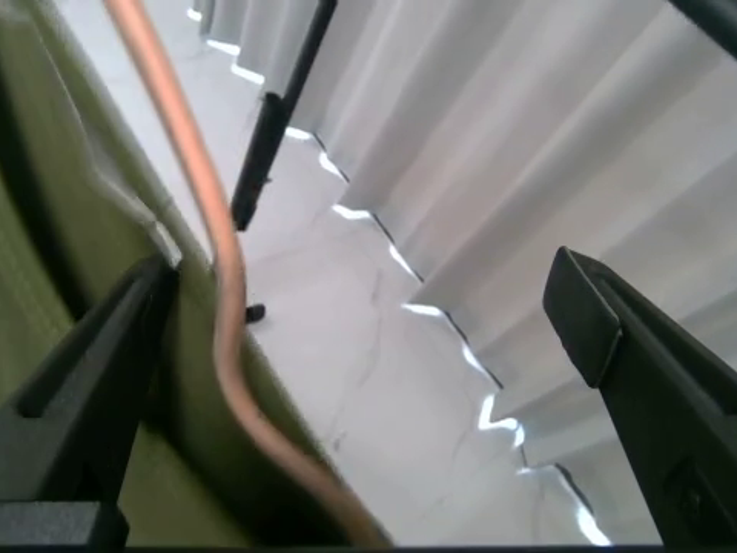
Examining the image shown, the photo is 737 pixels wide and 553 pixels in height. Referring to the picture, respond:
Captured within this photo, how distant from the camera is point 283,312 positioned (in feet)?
4.521

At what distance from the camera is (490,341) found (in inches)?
59.90

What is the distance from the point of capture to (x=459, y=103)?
4.467 feet

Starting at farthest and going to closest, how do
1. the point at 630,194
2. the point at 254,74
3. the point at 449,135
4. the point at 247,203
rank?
1. the point at 254,74
2. the point at 449,135
3. the point at 630,194
4. the point at 247,203

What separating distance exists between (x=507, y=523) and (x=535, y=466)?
184 mm

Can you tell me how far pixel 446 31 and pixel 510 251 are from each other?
584 millimetres

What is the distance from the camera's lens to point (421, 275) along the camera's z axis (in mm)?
1643

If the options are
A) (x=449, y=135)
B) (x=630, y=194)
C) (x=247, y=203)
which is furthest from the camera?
(x=449, y=135)

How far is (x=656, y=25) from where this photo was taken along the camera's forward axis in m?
0.992

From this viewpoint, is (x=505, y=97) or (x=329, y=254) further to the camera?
(x=329, y=254)

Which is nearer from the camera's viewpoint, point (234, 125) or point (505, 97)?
point (505, 97)

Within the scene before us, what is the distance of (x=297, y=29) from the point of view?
158.8 cm

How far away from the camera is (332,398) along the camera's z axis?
130.6 cm

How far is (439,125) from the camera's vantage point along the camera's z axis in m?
1.427

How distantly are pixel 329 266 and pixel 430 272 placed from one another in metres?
0.322

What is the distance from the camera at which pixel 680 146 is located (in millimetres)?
1024

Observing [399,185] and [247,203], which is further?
[399,185]

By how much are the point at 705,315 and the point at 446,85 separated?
0.809 metres

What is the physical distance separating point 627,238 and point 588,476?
2.218 feet

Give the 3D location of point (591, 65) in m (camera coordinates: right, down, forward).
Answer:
(0.473, -0.448, 1.100)

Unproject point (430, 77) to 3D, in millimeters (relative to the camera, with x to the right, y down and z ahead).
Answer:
(167, -532, 1359)

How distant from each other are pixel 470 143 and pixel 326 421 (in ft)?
2.691

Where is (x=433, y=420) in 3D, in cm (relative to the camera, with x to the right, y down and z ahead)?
(18.1, 39.6, 141.0)
